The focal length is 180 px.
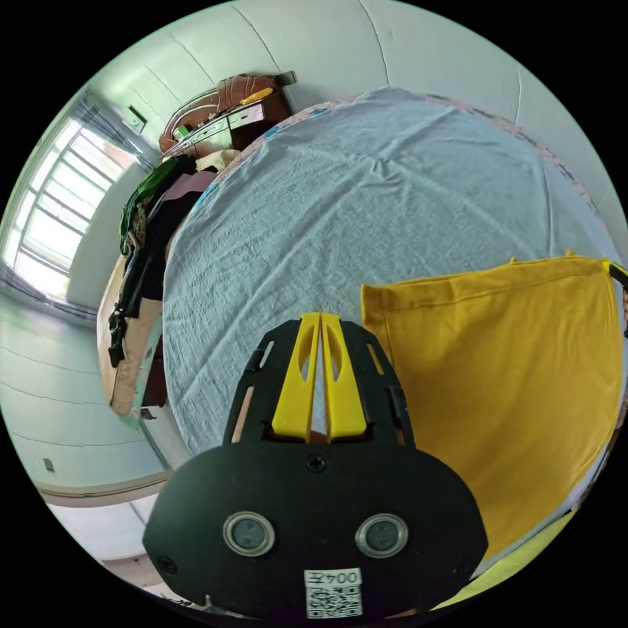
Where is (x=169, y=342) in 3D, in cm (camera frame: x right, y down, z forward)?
(-24.5, 3.7, 25.0)

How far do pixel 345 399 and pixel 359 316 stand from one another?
113 mm

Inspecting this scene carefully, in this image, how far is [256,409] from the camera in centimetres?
6.5

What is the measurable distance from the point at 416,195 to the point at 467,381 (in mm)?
224

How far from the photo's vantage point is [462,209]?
0.537ft

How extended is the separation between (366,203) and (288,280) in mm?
140

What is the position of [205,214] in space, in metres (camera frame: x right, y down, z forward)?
(-0.218, -0.209, 0.289)

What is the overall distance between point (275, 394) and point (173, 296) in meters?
0.323

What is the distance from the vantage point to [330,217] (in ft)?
0.696

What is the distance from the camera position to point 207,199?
0.302 m

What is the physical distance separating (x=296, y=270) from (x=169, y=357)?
0.250m

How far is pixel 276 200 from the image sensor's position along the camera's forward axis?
250 millimetres

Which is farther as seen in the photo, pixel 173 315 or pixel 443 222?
pixel 173 315

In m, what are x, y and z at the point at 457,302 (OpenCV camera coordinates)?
(0.128, -0.016, 0.138)

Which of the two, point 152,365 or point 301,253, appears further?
point 152,365

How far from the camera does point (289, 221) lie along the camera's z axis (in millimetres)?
228

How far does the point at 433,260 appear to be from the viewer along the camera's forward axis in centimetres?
16.4

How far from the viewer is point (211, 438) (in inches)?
7.48

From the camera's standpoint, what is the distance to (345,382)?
0.255 feet

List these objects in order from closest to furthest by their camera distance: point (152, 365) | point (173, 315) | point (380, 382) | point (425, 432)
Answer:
point (380, 382), point (425, 432), point (173, 315), point (152, 365)

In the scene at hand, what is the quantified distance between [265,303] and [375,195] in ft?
0.649

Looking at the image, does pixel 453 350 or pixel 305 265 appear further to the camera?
pixel 305 265

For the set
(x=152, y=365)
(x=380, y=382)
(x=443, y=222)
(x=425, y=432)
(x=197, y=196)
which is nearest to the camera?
(x=380, y=382)
